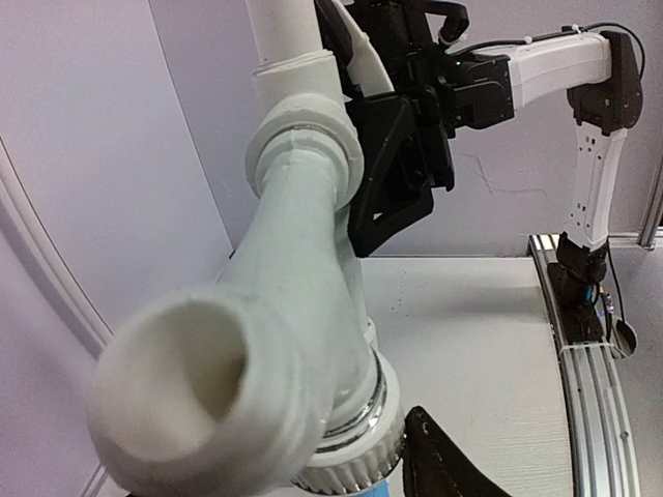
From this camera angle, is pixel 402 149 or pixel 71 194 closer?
pixel 402 149

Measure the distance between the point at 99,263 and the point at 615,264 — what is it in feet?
3.326

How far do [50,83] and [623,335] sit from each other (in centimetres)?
105.0

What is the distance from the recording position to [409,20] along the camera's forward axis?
0.220m

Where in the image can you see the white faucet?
(280,341)

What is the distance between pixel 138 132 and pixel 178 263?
0.975ft

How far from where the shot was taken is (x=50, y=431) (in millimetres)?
395

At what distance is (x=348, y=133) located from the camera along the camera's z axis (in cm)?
10.8

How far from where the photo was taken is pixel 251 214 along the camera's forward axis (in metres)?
0.861

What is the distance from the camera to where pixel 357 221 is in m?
0.135

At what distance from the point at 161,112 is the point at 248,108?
19.3cm

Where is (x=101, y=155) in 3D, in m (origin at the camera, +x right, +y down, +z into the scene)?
(-0.397, -0.155, 0.534)

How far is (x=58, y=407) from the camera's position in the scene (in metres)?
0.420

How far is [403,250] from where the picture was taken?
0.796m

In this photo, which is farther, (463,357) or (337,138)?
(463,357)

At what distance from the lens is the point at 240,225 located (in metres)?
0.889

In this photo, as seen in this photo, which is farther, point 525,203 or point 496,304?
point 525,203

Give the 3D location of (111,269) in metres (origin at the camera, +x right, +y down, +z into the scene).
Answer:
(-0.384, 0.050, 0.561)
